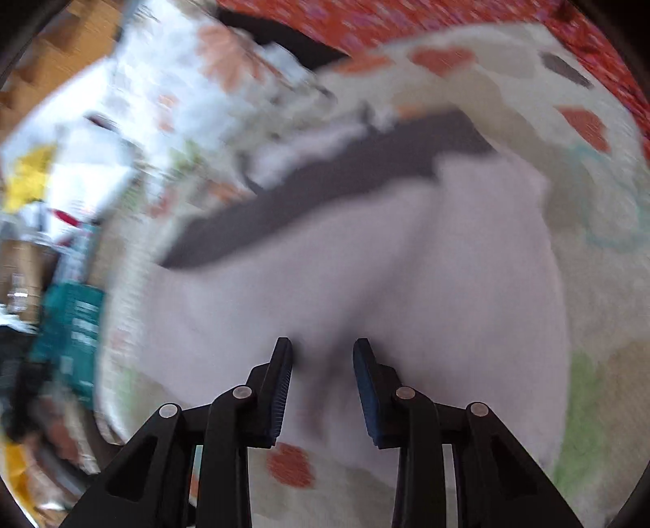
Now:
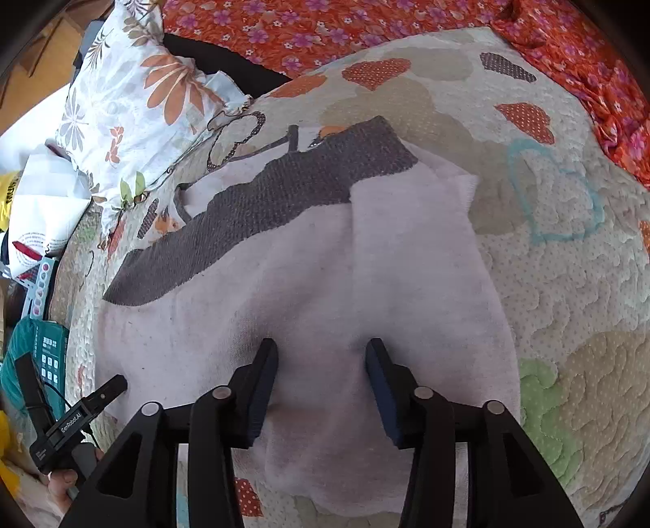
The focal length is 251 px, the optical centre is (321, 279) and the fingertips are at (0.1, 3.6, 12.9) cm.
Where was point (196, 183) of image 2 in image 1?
[261, 153]
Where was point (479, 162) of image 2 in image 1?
[545, 161]
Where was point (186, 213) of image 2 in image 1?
[253, 183]
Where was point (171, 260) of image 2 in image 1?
[243, 227]
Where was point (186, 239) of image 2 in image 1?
[257, 208]
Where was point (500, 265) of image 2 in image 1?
[560, 261]
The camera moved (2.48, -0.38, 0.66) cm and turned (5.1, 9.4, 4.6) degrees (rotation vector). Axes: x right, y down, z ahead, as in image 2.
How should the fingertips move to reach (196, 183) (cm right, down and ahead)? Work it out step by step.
In image 1: (261, 153)
Lens distortion: too large to triangulate
Depth by eye ~ 25.9 cm
Right of the camera ~ -15.1 cm
Down from the camera ~ -11.6 cm
Offset = (right, down, depth) - fingertips = (-15.1, -11.6, 25.9) - (0.1, 3.6, 12.9) = (-15.2, -15.2, 13.0) cm
If I closed now, would that point be between the fingertips? no
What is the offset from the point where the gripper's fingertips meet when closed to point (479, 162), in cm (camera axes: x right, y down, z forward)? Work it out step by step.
In image 1: (545, 161)
Lens distortion: too large to triangulate
Depth by eye ~ 14.0 cm
Right of the camera ~ 11.4 cm
Down from the camera ~ -8.5 cm
Offset = (right, down, depth) - fingertips = (11.4, -8.5, 14.0) - (0.1, 3.6, 12.9) = (11.3, -12.1, 1.1) cm
If I closed now, would that point be between the fingertips? no
